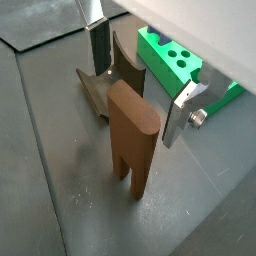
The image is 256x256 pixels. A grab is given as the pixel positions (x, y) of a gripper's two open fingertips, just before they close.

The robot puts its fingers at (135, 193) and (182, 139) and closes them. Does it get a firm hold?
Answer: No

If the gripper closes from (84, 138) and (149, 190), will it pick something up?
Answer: No

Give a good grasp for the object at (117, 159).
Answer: [[101, 113], [163, 155]]

